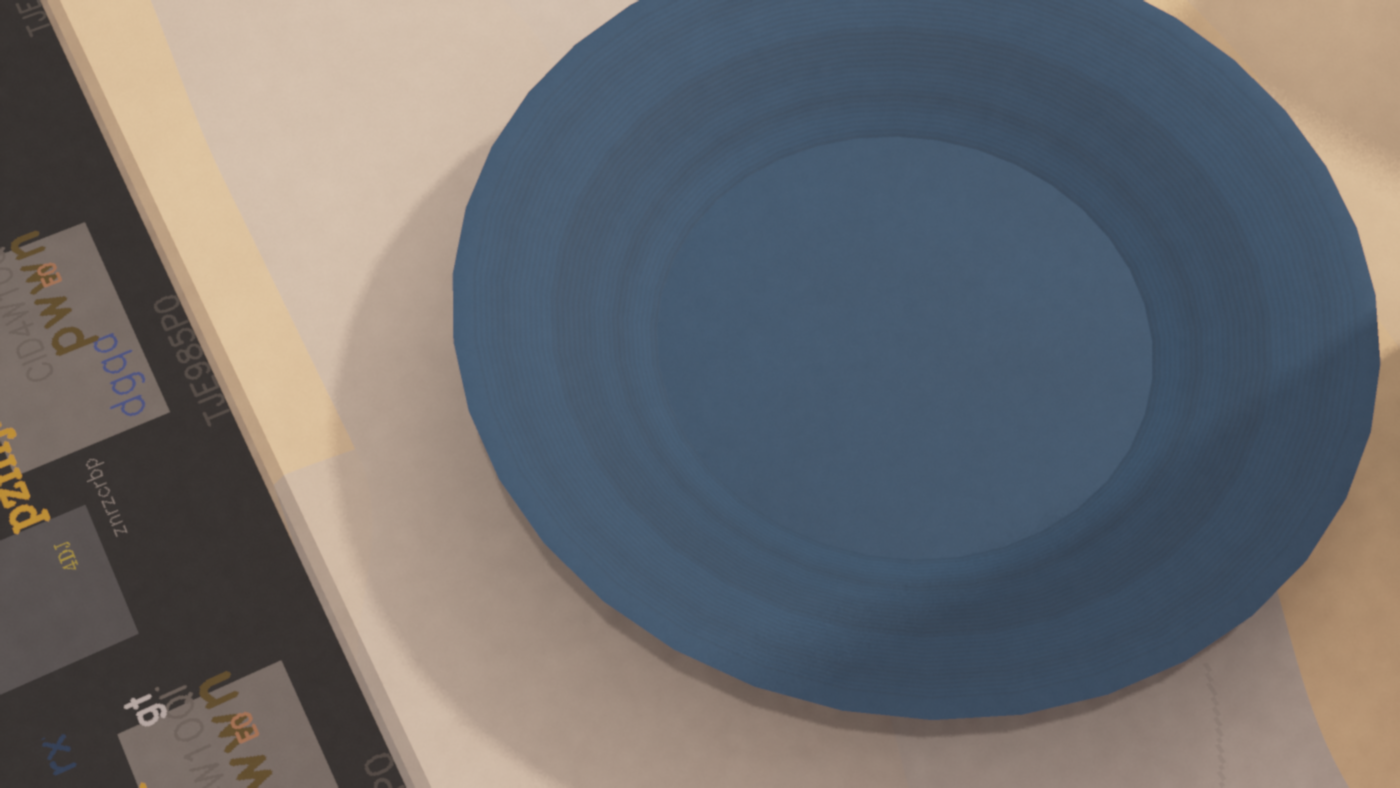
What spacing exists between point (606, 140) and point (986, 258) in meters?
0.065

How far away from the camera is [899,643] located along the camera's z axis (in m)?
0.291

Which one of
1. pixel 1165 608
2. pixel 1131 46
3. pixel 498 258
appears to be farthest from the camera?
pixel 1131 46

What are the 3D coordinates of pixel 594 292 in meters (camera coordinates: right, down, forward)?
(-0.017, -0.016, 0.325)

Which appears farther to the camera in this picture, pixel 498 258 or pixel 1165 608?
pixel 498 258

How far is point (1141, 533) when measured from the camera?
0.305 meters

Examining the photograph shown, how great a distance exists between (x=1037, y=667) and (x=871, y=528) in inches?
1.47

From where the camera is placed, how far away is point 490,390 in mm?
306

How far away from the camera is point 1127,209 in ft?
1.111

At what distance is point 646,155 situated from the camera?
0.338m

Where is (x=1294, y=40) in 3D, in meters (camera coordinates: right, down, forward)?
(0.106, -0.063, 0.366)

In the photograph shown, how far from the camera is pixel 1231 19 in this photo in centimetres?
36.8

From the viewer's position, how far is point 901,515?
0.313 metres

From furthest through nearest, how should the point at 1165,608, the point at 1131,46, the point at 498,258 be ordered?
the point at 1131,46
the point at 498,258
the point at 1165,608

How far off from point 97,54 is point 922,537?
16.9 cm

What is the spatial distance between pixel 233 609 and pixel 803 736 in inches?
32.67

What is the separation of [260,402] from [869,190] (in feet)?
0.347

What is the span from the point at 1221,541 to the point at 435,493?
0.119 m

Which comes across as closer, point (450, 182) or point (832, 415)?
point (832, 415)

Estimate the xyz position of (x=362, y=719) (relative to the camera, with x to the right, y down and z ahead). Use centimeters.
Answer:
(-17.3, 16.7, 105.4)

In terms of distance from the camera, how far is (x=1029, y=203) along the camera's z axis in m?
0.342

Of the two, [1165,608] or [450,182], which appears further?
[450,182]

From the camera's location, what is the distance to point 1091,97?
34.4 centimetres
